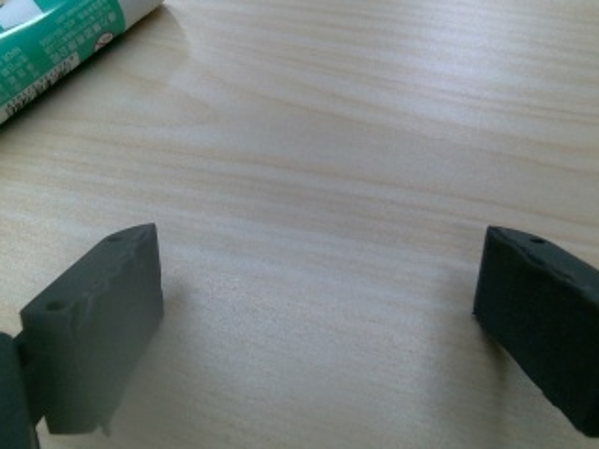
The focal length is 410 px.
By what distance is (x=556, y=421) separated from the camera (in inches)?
3.72

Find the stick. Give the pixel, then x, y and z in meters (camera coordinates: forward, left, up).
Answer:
(17, 64), at (0.118, 0.084, 0.048)

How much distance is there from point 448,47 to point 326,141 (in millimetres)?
66

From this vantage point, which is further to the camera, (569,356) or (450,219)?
(450,219)

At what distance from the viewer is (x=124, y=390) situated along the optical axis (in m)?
0.093

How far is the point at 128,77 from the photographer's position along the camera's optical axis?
14.1 centimetres

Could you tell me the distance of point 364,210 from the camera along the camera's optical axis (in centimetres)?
11.9

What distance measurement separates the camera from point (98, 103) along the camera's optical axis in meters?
0.134

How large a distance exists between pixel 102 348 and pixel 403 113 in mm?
115

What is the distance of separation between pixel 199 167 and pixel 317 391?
0.072 meters

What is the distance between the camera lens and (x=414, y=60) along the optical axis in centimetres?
15.0

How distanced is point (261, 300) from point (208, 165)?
4.6 cm

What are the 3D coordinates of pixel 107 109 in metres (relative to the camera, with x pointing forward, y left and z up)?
(0.133, 0.064, 0.039)

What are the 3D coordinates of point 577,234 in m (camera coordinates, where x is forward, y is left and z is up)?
(0.118, -0.079, -0.003)

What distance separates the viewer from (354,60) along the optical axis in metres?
0.148

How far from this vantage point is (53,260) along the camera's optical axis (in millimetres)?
107

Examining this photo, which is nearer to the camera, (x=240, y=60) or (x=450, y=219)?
(x=450, y=219)
